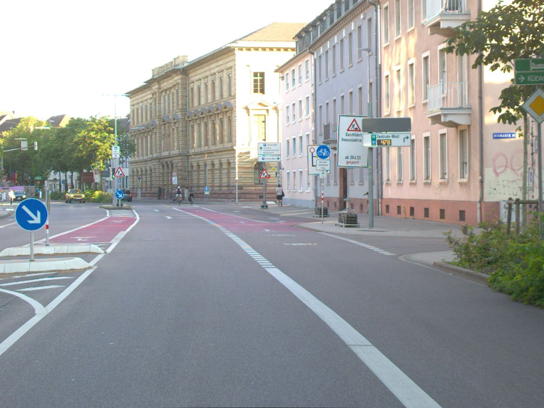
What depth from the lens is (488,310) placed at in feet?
49.6

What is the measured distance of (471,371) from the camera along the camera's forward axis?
998 cm

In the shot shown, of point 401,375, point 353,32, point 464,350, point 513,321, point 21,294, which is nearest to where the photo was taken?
point 401,375

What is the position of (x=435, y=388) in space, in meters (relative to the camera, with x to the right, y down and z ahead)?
(1.25, 1.41, 8.96)

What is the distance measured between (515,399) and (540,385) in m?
0.72

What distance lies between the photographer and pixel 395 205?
58605 millimetres

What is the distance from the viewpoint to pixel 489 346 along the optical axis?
1163 centimetres

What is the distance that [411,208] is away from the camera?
180 feet

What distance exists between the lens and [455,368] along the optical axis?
10267 mm

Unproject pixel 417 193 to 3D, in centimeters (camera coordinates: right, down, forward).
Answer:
(668, -49, 5381)

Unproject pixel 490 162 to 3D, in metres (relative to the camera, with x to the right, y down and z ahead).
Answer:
(7.73, -1.46, 41.33)

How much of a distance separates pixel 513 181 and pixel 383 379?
107 feet

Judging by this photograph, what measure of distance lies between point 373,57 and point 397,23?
18.2 feet

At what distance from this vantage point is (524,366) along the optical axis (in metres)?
10.4

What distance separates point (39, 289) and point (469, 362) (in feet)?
28.0

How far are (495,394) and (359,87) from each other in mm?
60288

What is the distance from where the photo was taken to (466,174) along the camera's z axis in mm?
44975

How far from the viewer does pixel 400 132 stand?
42.8m

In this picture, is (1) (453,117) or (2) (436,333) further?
(1) (453,117)

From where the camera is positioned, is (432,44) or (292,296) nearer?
(292,296)

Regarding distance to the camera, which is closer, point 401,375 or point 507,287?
point 401,375

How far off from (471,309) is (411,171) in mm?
40889

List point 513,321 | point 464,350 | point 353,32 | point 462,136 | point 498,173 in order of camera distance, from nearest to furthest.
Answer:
1. point 464,350
2. point 513,321
3. point 498,173
4. point 462,136
5. point 353,32
